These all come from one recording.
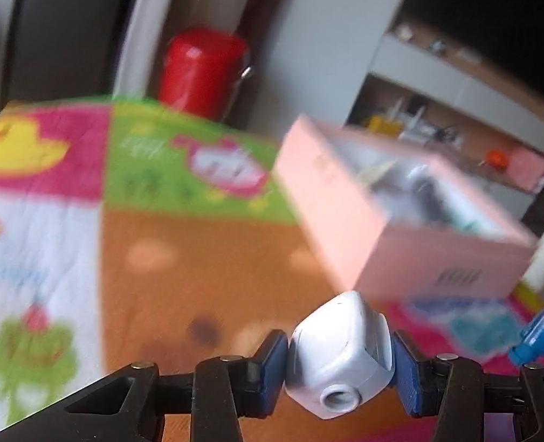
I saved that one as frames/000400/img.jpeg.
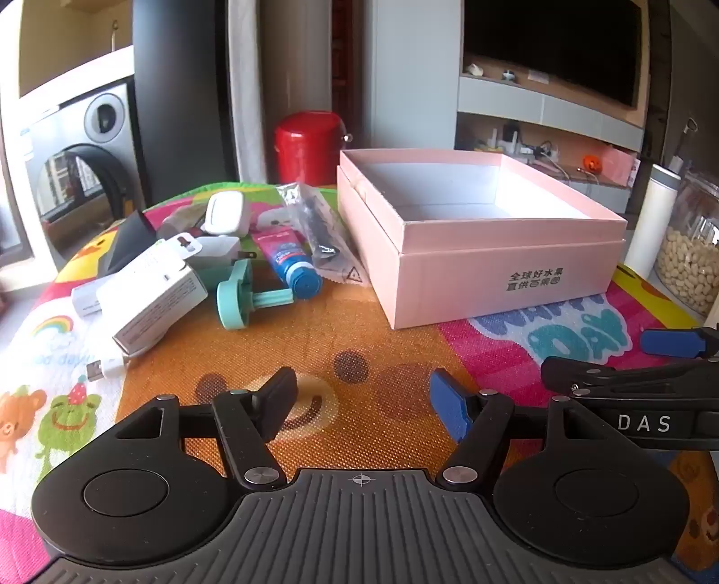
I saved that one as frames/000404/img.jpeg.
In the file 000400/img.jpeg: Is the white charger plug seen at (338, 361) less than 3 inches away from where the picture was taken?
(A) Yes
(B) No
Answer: (B) No
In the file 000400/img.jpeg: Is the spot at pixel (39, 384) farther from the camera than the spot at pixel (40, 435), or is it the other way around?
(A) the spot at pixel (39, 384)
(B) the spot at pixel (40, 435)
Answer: (A) the spot at pixel (39, 384)
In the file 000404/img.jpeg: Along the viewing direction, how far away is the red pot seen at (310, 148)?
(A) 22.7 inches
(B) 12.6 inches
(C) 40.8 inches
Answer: (C) 40.8 inches
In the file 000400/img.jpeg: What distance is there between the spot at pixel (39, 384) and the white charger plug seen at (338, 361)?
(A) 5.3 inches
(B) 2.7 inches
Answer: (A) 5.3 inches
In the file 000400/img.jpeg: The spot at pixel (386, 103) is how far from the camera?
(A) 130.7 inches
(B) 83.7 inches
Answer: (B) 83.7 inches
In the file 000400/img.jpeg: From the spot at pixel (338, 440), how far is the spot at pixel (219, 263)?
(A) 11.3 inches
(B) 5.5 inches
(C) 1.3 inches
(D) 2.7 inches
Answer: (B) 5.5 inches
